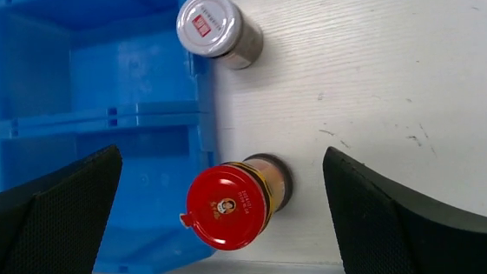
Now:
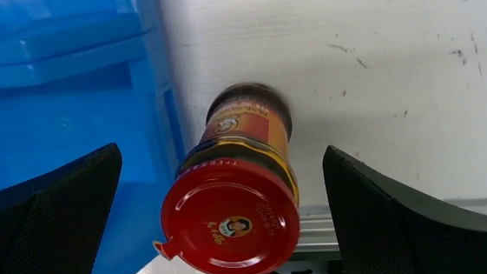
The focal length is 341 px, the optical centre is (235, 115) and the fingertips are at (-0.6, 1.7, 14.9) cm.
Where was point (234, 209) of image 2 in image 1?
[226, 193]
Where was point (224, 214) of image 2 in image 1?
[221, 196]
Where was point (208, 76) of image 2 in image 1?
[239, 148]
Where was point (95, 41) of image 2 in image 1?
[171, 110]
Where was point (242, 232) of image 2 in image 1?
[230, 210]
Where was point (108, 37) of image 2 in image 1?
[178, 110]
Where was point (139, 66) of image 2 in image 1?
[194, 130]
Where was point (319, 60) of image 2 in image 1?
[313, 140]
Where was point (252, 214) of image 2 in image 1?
[236, 197]
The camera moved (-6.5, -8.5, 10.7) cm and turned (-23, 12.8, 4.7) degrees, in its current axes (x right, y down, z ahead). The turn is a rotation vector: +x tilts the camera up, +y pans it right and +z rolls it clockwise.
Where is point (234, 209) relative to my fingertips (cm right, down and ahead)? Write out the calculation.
Match in image 1: (226, 193)
Lens distortion: small
With the camera's turn undone = (226, 193) rotated by (23, -12.8, -4.7) degrees = (148, 58)
Parallax in y = 58 - 209 = -151 px
Pixels from centre = 58 - 115 = -57 px
Depth = (focal length * move down - pixels from centre * move ahead) / parallax = (341 * (-8.5) - (-57) * 10.7) / (-151) = (-2898.5 - (-609.9)) / (-151) = -2288.6 / (-151) = 15.2 cm
Right of the camera = (x - centre x) * depth / focal length = (234 - 235) * 15.2 / 341 = 0.0 cm
Down from the camera = (y - centre y) * depth / focal length = (209 - 115) * 15.2 / 341 = 4.2 cm
From the fingertips = (right, down, depth) - fingertips = (0.0, 4.2, 15.2) - (-0.6, 1.7, 14.9) = (0.6, 2.5, 0.3) cm
Between the fingers? maybe
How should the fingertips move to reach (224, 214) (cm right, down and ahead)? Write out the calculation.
Match in image 1: (221, 196)
Lens distortion: small
With the camera's turn undone = (221, 196) rotated by (23, -12.8, -4.7) degrees = (144, 61)
Parallax in y = 61 - 214 = -153 px
Pixels from centre = 61 - 115 = -54 px
Depth = (focal length * move down - pixels from centre * move ahead) / parallax = (341 * (-8.5) - (-54) * 10.7) / (-153) = (-2898.5 - (-577.8)) / (-153) = -2320.7 / (-153) = 15.2 cm
Right of the camera = (x - centre x) * depth / focal length = (224 - 235) * 15.2 / 341 = -0.5 cm
Down from the camera = (y - centre y) * depth / focal length = (214 - 115) * 15.2 / 341 = 4.4 cm
From the fingertips = (right, down, depth) - fingertips = (-0.5, 4.4, 15.2) - (-0.6, 1.7, 14.9) = (0.1, 2.7, 0.3) cm
Between the fingers? no
